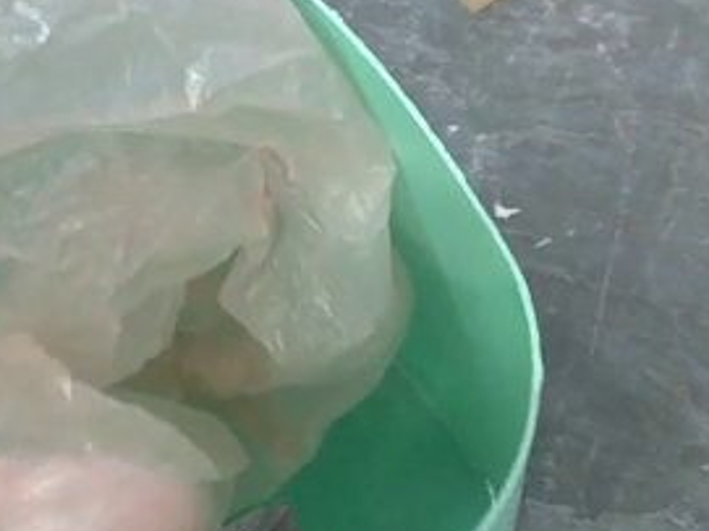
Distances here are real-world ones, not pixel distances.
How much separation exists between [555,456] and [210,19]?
0.28 metres

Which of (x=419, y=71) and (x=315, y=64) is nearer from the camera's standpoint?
(x=315, y=64)

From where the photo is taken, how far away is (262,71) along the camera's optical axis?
0.804ft

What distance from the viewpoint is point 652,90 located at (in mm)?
514

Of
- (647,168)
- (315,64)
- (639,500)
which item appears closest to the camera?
(315,64)

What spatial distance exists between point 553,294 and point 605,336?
30 millimetres

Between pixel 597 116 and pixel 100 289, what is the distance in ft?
1.00

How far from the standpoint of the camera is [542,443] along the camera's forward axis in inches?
18.48

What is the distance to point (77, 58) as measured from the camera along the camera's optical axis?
0.23 metres

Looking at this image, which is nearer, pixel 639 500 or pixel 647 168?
pixel 639 500

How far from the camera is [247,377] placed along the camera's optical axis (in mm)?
340

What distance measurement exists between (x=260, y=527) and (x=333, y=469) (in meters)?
0.35

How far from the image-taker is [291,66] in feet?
0.81

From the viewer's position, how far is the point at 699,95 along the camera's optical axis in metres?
0.51

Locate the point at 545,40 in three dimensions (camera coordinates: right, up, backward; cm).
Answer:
(9.0, 10.3, -53.1)

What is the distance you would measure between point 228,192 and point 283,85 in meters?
0.04

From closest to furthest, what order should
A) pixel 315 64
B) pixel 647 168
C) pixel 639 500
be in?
1. pixel 315 64
2. pixel 639 500
3. pixel 647 168

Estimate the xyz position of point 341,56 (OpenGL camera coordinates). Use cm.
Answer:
(-0.1, 4.4, -25.3)

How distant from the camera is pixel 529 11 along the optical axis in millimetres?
537

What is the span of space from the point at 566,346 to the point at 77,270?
0.27 meters

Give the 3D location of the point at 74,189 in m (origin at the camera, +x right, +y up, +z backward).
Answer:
(-0.056, 0.015, -0.251)

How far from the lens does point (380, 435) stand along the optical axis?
479 mm
